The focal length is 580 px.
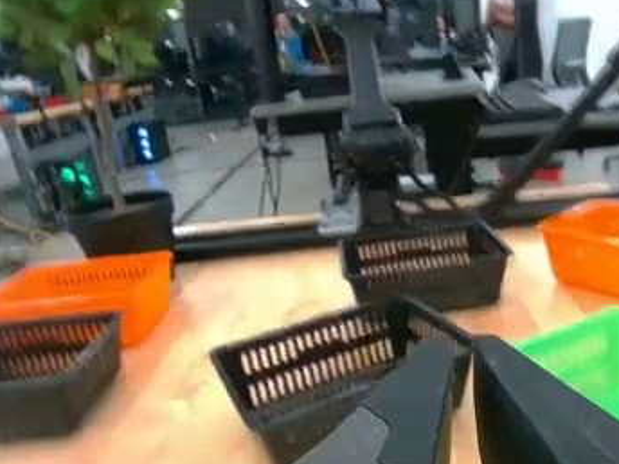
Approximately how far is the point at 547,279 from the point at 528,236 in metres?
0.144

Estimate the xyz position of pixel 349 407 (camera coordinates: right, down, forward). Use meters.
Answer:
(0.025, 0.107, 0.352)

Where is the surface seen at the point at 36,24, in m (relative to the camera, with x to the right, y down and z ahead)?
(-0.251, -0.193, 0.603)

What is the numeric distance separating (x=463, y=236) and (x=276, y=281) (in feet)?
0.720

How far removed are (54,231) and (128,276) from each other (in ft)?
13.902

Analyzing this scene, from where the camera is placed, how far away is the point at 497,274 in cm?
51.6

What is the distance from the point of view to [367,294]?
0.523 metres

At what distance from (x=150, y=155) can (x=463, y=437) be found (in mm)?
5157

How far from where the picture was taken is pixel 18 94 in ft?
14.702

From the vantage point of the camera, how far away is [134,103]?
516.4cm

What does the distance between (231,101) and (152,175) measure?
0.938m

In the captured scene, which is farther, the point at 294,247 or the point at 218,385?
the point at 294,247

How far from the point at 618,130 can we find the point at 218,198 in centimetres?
383.0

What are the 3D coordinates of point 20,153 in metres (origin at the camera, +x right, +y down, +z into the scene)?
(-1.992, -0.538, 4.480)

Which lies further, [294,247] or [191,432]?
[294,247]

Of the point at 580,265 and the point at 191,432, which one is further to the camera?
the point at 580,265

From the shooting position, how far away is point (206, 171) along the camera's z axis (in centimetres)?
530.8

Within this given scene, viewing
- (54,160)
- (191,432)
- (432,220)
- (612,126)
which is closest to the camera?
(191,432)

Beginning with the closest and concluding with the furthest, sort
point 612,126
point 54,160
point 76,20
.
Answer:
point 76,20
point 612,126
point 54,160

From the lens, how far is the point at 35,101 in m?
4.537

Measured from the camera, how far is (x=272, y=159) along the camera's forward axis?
4.246ft

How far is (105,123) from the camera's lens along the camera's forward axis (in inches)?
27.61

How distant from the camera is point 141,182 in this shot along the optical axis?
16.902ft
